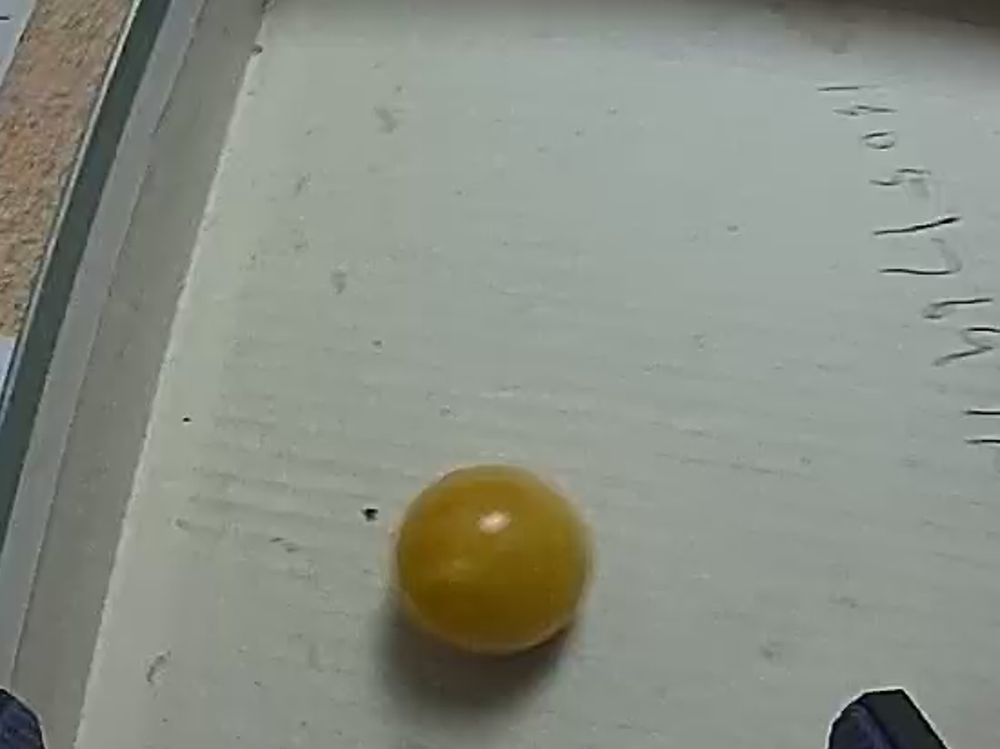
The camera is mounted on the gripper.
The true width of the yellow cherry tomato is 2.4 cm.
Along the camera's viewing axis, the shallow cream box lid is 16.2 cm out.
